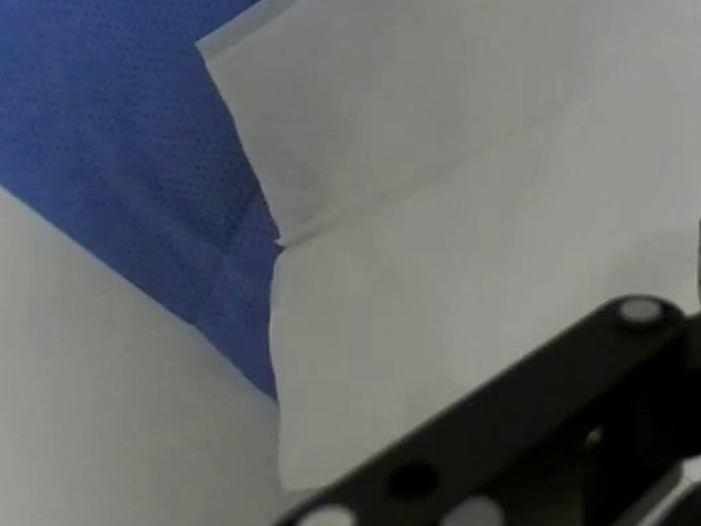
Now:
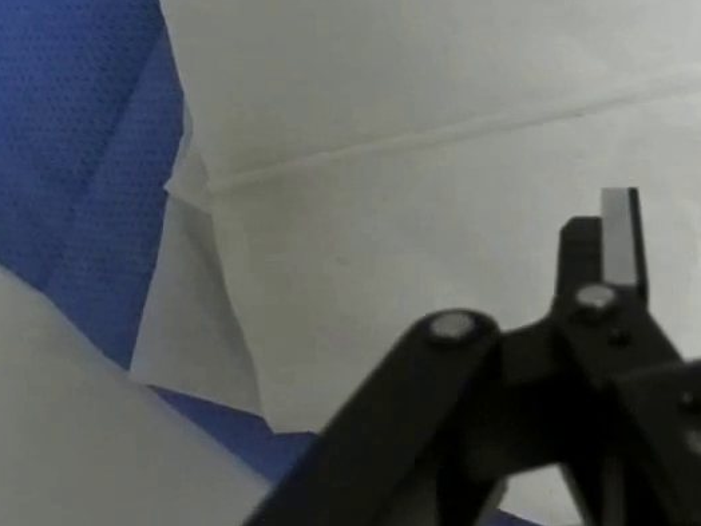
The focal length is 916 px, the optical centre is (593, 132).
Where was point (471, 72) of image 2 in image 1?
[615, 191]
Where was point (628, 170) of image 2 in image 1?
out of view
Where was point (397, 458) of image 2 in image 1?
on the gripper
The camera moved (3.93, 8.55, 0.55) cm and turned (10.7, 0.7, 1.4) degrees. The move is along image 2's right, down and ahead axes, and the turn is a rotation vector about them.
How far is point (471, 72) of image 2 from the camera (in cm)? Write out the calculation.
Same point in image 1: (615, 191)
Lens distortion: small
With the camera's turn undone = (615, 191) rotated by (-10.7, -0.7, -1.4) degrees = (608, 366)
Shift in y = 366 − 72 = 294 px
Pixels from centre = 366 − 132 = 234 px
Depth = (focal length × move down − pixels from centre × move ahead) ÷ shift = (916 × 8.55 − 234 × 0.55) ÷ 294 = (7831.8 − 128.7) ÷ 294 = 7703.1 ÷ 294 = 26.2 cm
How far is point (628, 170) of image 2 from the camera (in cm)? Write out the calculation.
Same point in image 1: out of view, so can't triangulate
Estimated depth ≈ 25.5 cm
